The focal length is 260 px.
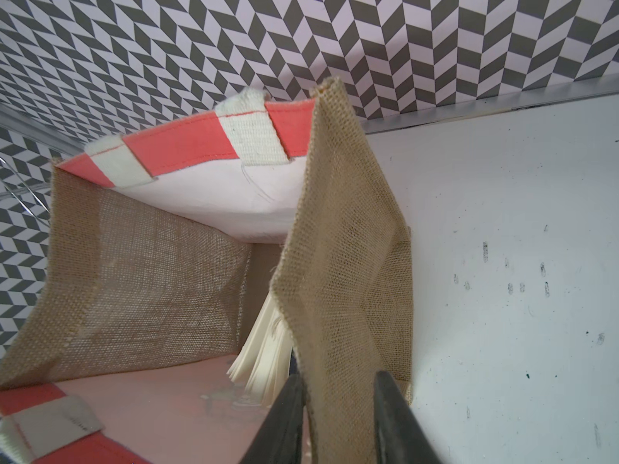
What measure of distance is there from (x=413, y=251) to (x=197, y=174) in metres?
0.251

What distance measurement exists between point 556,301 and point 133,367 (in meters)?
0.417

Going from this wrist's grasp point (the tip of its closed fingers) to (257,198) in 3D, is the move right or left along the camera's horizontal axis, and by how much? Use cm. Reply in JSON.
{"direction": "left", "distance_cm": 4.6}

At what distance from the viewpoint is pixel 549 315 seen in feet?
0.818

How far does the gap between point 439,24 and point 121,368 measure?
440mm

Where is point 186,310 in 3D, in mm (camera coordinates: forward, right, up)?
(295, -139, -83)

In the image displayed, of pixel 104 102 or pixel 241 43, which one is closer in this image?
pixel 241 43

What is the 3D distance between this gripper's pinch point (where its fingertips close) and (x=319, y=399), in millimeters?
5

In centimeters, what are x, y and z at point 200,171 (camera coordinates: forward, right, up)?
(19.4, -8.0, 4.2)

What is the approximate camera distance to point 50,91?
18.52 inches

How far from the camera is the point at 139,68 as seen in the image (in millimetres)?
381

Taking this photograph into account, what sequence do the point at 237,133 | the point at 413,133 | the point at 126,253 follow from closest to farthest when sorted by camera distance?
the point at 237,133
the point at 126,253
the point at 413,133

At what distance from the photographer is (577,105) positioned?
0.290 meters

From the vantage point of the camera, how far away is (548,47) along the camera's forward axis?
26.7 centimetres

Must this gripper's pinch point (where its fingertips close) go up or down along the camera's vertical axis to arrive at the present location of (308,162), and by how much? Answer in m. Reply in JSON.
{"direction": "up", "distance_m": 0.078}

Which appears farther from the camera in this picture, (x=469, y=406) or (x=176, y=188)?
(x=469, y=406)

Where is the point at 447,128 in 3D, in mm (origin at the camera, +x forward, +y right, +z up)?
(345, 183, 127)

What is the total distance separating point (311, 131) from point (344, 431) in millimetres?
94

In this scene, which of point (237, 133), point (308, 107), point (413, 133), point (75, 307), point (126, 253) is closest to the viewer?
point (308, 107)

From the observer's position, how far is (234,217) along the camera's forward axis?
0.274m

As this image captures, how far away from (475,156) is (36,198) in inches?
33.24

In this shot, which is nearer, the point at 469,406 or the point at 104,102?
the point at 469,406

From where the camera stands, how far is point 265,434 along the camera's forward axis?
0.218 ft

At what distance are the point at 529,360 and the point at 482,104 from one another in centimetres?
28.6

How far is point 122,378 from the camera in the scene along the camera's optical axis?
23.1 centimetres

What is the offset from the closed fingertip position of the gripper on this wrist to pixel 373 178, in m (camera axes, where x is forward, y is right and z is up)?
(0.047, 0.033, 0.080)

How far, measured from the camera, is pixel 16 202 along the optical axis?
56.5 centimetres
